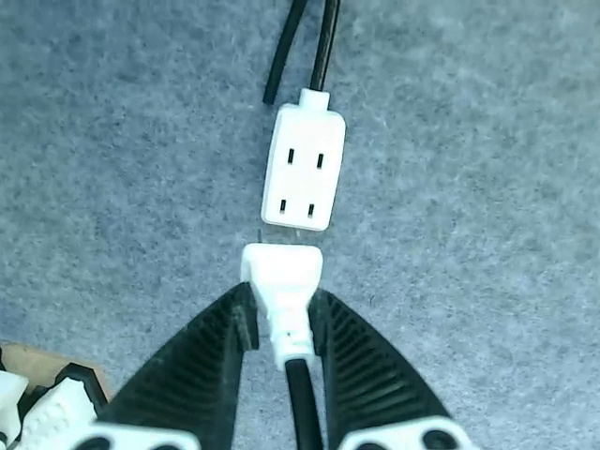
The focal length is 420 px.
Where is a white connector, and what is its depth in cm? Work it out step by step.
Location: (307, 142)
Opposite edges: (294, 227), (315, 91)
Span in the image = sqrt((315 - 294)^2 + (227 - 91)^2) = 138 px
Real span ≈ 5.6 cm
Distance = focal length * real span / span in the image = 420 * 5.6 / 138 = 17.0 cm
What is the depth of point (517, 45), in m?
0.168
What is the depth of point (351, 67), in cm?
17.3
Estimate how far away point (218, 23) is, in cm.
16.8
